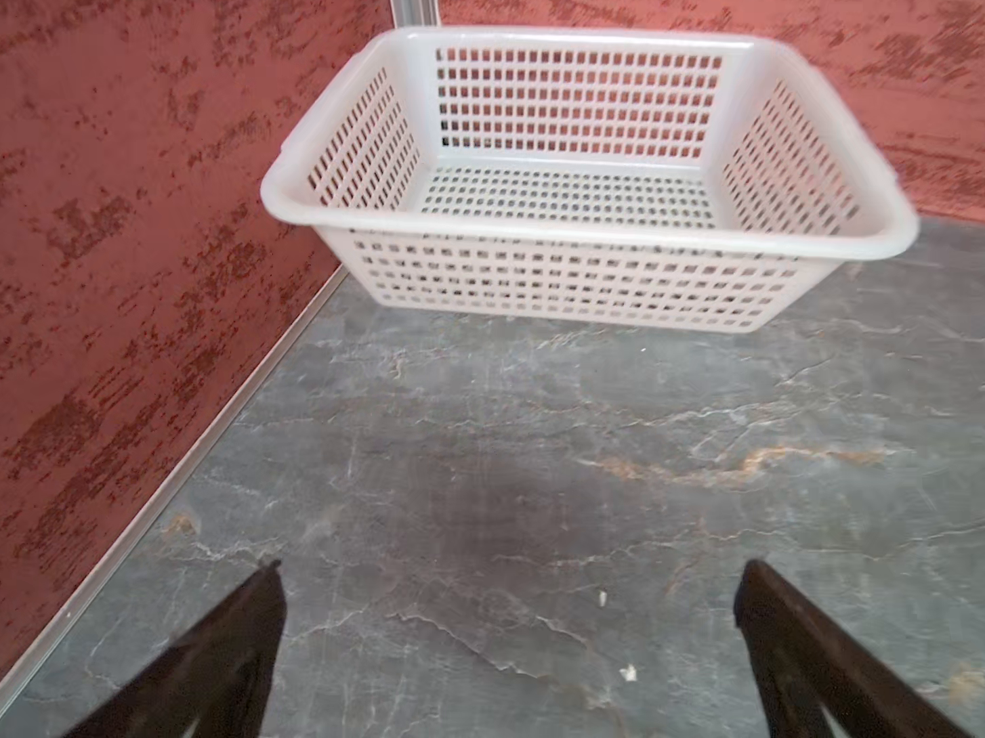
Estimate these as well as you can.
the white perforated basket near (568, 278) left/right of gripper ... Right.
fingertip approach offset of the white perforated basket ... 7.7 in.
